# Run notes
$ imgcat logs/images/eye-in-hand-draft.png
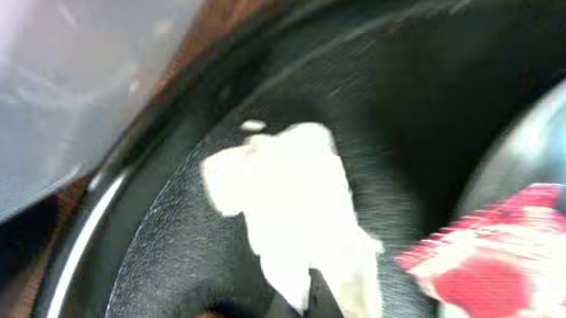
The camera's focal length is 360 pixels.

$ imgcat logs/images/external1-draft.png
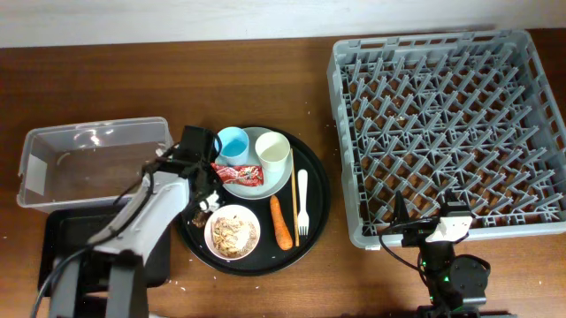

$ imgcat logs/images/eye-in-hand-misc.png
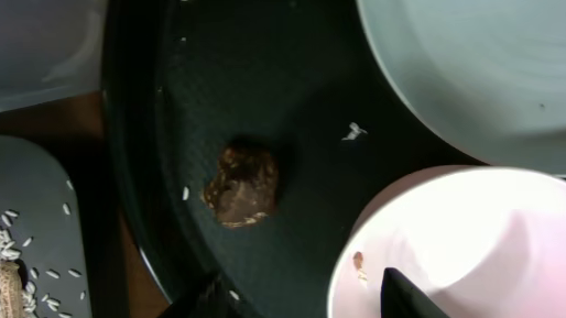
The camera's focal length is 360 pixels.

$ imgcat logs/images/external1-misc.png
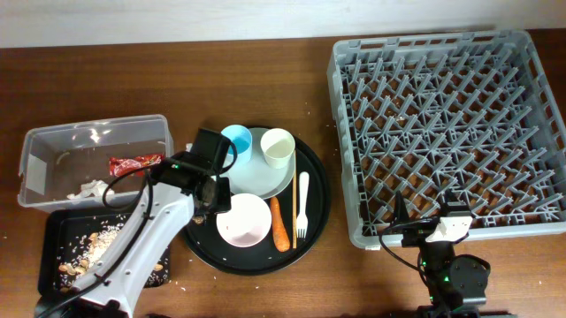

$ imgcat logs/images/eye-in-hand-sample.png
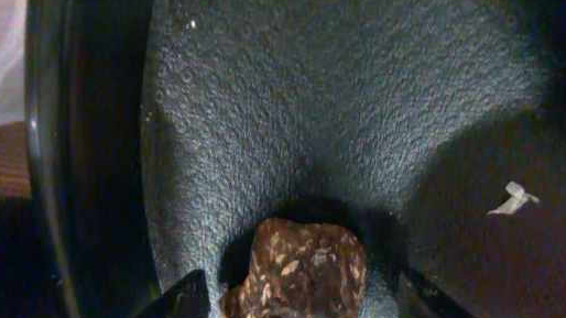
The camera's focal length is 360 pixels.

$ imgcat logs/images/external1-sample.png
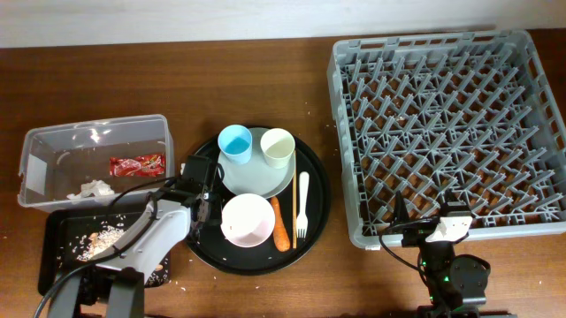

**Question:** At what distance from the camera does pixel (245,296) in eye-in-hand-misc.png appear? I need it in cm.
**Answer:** 20.0 centimetres.

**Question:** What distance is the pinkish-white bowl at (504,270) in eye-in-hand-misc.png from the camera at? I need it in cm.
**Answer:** 16.9 centimetres.

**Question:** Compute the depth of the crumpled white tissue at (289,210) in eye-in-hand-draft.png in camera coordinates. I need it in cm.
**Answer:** 11.4 centimetres.

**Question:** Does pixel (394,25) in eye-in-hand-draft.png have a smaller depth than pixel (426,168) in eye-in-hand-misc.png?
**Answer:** Yes.

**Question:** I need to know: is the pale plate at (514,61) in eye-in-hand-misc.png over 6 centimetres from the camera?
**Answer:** Yes.

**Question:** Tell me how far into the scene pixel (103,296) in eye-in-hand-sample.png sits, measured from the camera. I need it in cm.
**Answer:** 9.2 centimetres.

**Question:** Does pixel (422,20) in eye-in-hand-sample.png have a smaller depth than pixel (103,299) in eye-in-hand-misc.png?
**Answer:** Yes.

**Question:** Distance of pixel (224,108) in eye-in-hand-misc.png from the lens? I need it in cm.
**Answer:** 17.6 centimetres.

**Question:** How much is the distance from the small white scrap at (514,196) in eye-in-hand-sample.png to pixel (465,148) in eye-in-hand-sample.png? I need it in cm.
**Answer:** 1.9 centimetres.

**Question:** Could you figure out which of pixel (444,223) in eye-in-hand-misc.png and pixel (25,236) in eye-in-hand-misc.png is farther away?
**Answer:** Pixel (25,236) in eye-in-hand-misc.png.

